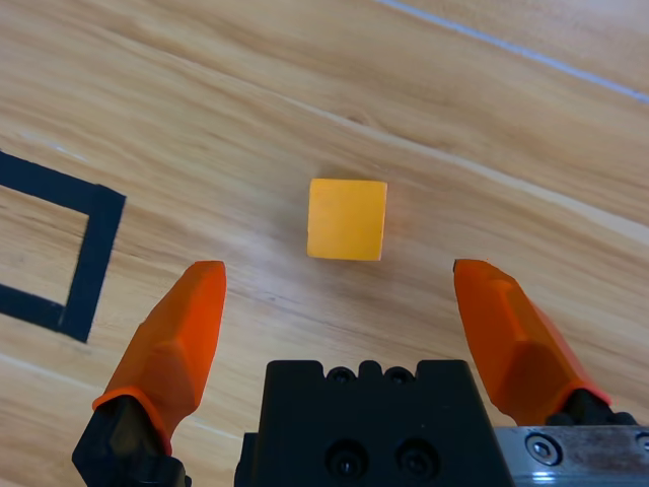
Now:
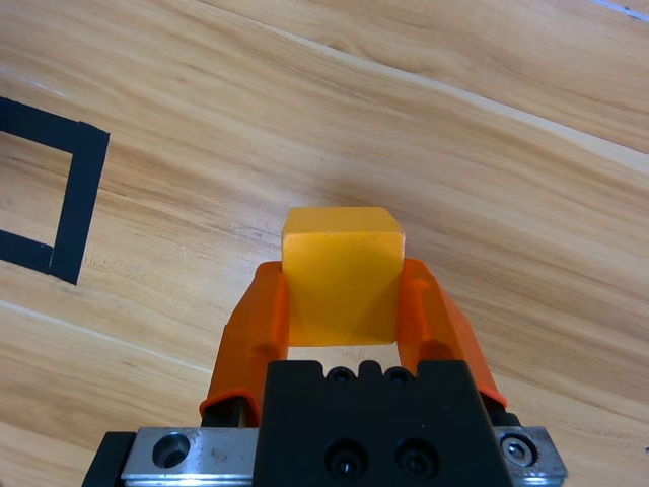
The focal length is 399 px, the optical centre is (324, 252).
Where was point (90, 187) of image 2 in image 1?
[105, 247]
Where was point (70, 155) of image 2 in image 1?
[86, 216]
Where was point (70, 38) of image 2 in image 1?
[92, 104]
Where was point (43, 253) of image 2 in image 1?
[53, 311]
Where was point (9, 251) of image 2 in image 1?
[20, 308]
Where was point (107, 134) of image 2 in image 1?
[124, 197]
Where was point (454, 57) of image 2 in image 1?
[470, 132]
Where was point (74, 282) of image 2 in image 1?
[84, 340]
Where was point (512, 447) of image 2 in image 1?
on the gripper
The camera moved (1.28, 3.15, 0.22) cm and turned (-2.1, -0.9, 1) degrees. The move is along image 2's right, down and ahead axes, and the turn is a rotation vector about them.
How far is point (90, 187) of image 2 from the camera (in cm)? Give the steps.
Match in image 1: (105, 247)
Lens distortion: small
With the camera's turn undone = (105, 247) rotated by (2.1, 0.9, -1) degrees = (113, 236)
Parallax in y = 236 - 187 = 49 px
Pixels from centre = 236 - 252 = -16 px
Depth = (focal length * move down - pixels from centre * move ahead) / parallax = (399 * 3.15 - (-16) * 0.22) / 49 = (1256.85 - (-3.52)) / 49 = 1260.37 / 49 = 25.7 cm
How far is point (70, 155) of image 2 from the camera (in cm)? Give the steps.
Match in image 1: (86, 216)
Lens distortion: small
With the camera's turn undone = (86, 216) rotated by (2.1, 0.9, -1) degrees = (93, 206)
Parallax in y = 206 - 155 = 51 px
Pixels from centre = 206 - 252 = -46 px
Depth = (focal length * move down - pixels from centre * move ahead) / parallax = (399 * 3.15 - (-46) * 0.22) / 51 = (1256.85 - (-10.12)) / 51 = 1266.97 / 51 = 24.8 cm
